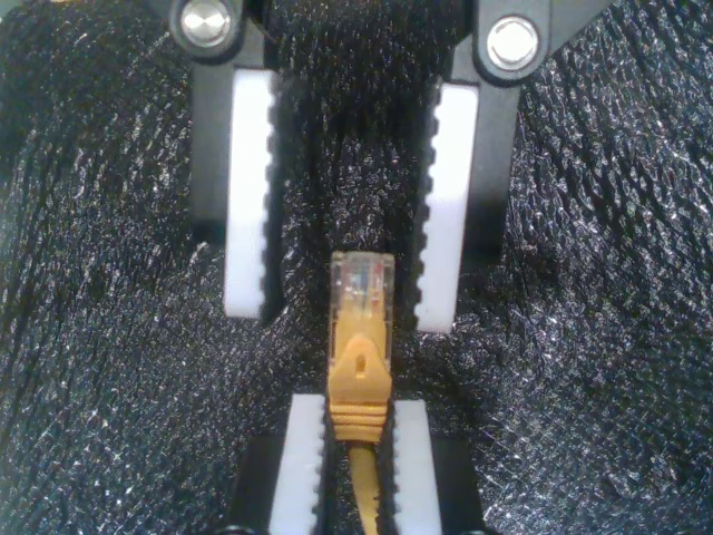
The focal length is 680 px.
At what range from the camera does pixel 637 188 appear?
37.8 cm

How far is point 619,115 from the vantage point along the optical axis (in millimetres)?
385

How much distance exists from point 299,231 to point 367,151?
6.1cm

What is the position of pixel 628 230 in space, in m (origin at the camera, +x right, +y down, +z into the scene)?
(0.145, -0.019, 0.374)

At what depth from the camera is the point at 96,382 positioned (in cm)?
38.6

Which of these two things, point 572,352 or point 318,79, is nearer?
point 572,352

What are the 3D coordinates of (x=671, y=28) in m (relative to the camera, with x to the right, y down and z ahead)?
(0.175, -0.135, 0.390)

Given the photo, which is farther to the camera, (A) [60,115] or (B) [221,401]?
(A) [60,115]

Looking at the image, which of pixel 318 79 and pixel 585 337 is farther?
pixel 318 79

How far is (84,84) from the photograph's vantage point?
414mm

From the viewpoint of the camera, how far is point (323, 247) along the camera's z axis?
0.39 meters

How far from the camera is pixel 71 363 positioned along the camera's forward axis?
0.39 m

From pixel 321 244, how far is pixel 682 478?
22.6cm

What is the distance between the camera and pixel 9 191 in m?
0.41

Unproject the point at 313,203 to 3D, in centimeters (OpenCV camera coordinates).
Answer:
(-2.9, -3.5, 38.9)

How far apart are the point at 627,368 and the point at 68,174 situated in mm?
337

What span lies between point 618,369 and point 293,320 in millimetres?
177

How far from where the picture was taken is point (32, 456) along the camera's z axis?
0.38 metres

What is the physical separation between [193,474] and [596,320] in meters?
0.24

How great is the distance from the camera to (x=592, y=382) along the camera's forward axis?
36.3 centimetres

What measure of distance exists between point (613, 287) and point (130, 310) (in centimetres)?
27.0
